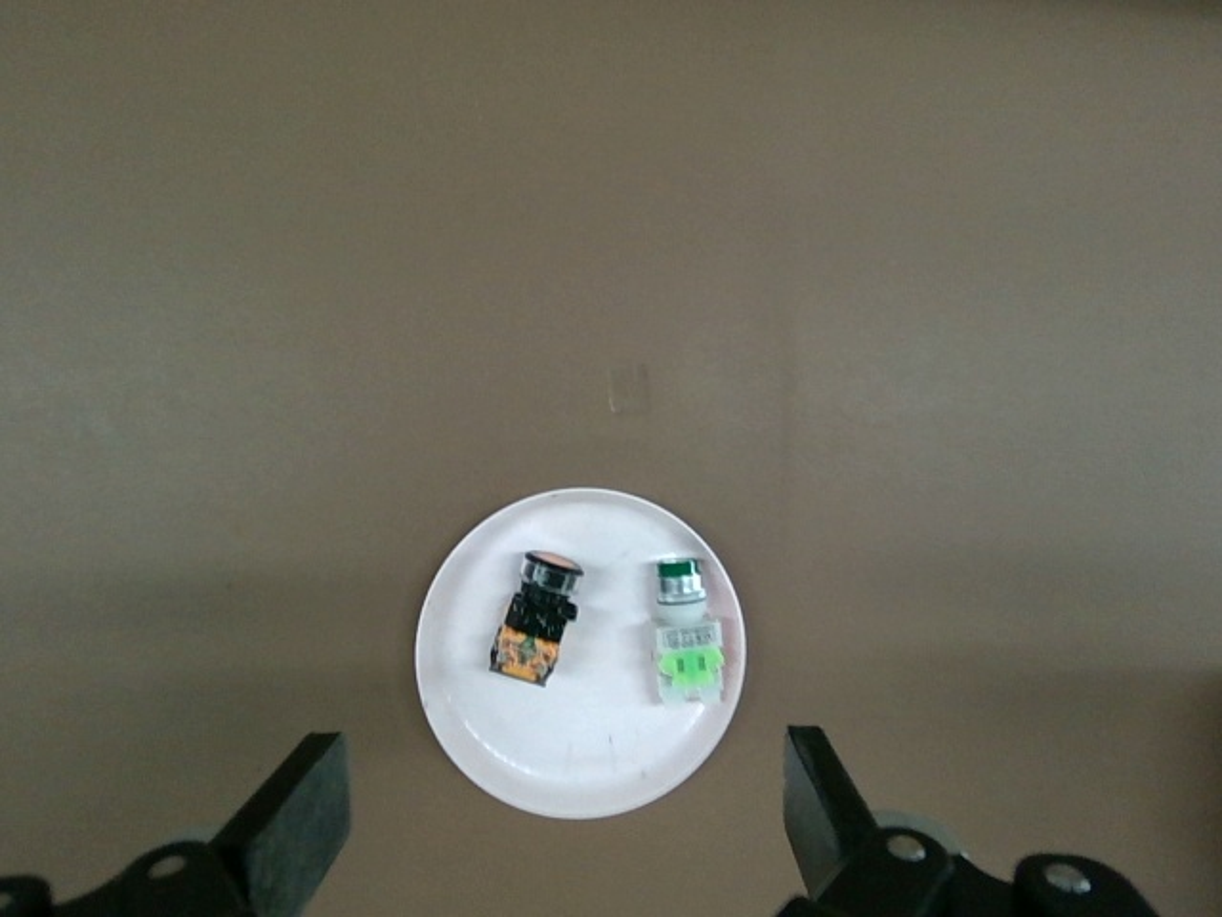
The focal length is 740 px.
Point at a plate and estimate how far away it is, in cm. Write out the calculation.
Position in the image: (575, 755)
Edges: (415, 653), (745, 653)
Span in the image = 745 − 415 = 330 px
Actual span ≈ 18.7 cm
Depth = focal length × actual span ÷ span in the image = 740 × 18.7 ÷ 330 = 41.9 cm
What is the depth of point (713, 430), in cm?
44.2
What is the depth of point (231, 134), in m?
0.421
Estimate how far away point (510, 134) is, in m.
0.435
